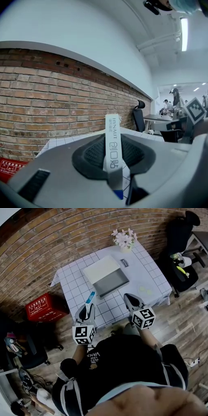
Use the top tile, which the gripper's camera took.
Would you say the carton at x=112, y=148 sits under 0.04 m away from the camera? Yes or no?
no
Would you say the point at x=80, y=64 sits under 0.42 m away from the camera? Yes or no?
no
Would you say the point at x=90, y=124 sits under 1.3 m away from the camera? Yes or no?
yes
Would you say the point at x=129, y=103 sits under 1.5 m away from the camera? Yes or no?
yes
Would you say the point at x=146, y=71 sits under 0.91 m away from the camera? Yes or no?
no
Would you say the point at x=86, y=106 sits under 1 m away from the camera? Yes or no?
yes
